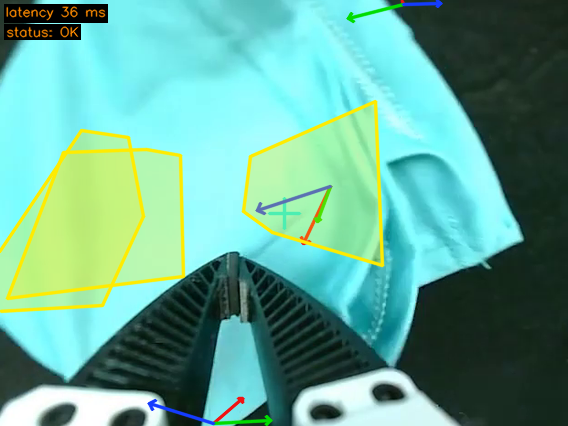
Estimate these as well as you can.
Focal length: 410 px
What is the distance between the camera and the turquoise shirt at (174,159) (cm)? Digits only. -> 15.9
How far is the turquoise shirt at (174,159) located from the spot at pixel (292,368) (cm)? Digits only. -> 10.0
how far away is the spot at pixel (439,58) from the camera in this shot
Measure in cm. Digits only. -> 16.2
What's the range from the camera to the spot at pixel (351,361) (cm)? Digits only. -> 8.8
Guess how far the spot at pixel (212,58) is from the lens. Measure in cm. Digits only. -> 15.5
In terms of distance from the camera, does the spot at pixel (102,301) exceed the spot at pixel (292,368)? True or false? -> true
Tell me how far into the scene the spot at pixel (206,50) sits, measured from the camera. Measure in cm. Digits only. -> 15.5
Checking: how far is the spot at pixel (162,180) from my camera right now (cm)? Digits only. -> 16.0
